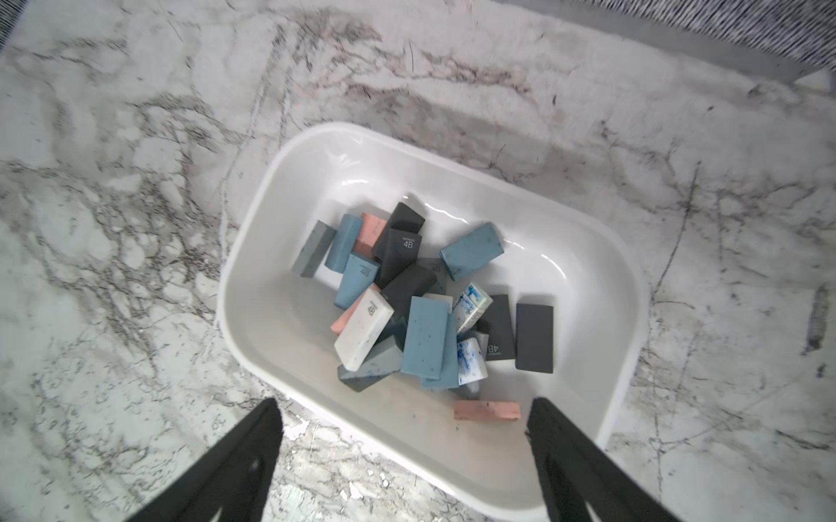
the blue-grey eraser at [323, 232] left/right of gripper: Left
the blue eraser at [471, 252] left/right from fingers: 4.7 cm right
